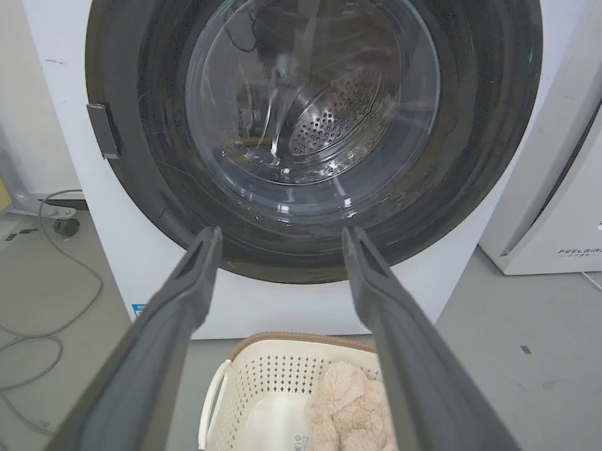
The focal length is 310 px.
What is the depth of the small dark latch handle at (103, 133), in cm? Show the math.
True size: about 6.2 cm
Edge pixels: (96, 103), (110, 159)
Size in pixels = sqrt((110 - 96)^2 + (159 - 103)^2) = 58 px
Distance from the camera = focal length * true size / size in pixels = 310 * 6.2 / 58 = 33.1 cm
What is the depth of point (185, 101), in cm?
36.9
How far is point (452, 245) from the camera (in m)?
0.510
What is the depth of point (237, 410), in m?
0.499
